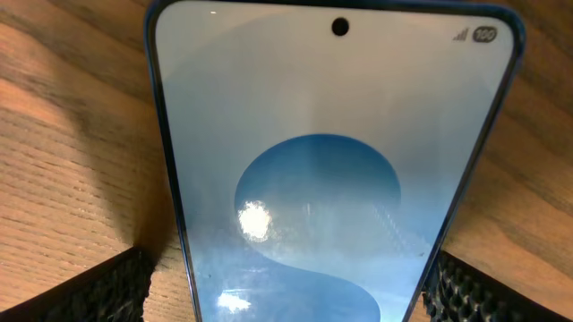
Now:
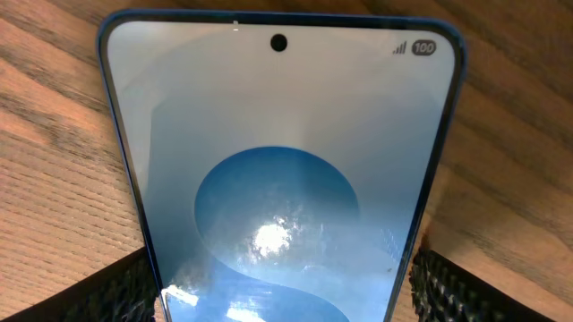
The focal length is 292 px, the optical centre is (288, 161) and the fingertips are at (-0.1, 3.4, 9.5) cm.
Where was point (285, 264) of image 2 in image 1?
[319, 251]
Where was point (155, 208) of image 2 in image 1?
[191, 197]
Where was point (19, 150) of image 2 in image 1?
[46, 137]
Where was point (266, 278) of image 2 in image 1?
[299, 265]
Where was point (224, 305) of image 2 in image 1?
[255, 292]
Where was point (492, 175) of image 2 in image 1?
[525, 163]
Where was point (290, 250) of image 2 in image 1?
[326, 237]
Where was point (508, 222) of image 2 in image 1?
[534, 207]
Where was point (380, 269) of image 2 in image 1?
[413, 254]
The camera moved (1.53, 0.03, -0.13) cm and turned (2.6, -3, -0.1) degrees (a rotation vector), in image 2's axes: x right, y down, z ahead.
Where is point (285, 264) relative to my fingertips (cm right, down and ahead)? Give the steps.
In image 1: (319, 251)
Lens distortion: small
Corrected for the turn = (319, 251) rotated by (-2.6, 3, 0.1) degrees = (335, 266)
Shift in x = 335 − 285 = 50 px
Pixels from centre = 335 − 288 = 47 px
Depth = (focal length × move right − pixels from centre × move ahead) ÷ shift = (292 × 1.53 − 47 × (-0.13)) ÷ 50 = (446.76 − (-6.11)) ÷ 50 = 452.87 ÷ 50 = 9.1 cm
Right of the camera = (x − centre x) × depth ÷ focal length = (285 − 288) × 9.1 ÷ 292 = -0.1 cm
Down from the camera = (y − centre y) × depth ÷ focal length = (264 − 161) × 9.1 ÷ 292 = 3.2 cm
Offset = (right, down, depth) − fingertips = (-0.1, 3.2, 9.1) − (-0.1, 3.4, 9.5) = (0.0, -0.2, -0.4) cm
Is that point where the fingertips would close? yes
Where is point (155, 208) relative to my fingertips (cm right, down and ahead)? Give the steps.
In image 1: (191, 197)
Lens distortion: small
Corrected for the turn = (191, 197) rotated by (-2.6, 3, 0.1) degrees = (207, 210)
Shift in x = 207 − 155 = 52 px
Pixels from centre = 207 − 288 = -81 px
Depth = (focal length × move right − pixels from centre × move ahead) ÷ shift = (292 × 1.53 − (-81) × (-0.13)) ÷ 52 = (446.76 − 10.53) ÷ 52 = 436.23 ÷ 52 = 8.4 cm
Right of the camera = (x − centre x) × depth ÷ focal length = (155 − 288) × 8.4 ÷ 292 = -3.8 cm
Down from the camera = (y − centre y) × depth ÷ focal length = (208 − 161) × 8.4 ÷ 292 = 1.4 cm
Offset = (right, down, depth) − fingertips = (-3.8, 1.4, 8.4) − (-0.1, 3.4, 9.5) = (-3.7, -2.0, -1.1) cm
Is that point where the fingertips would close? no
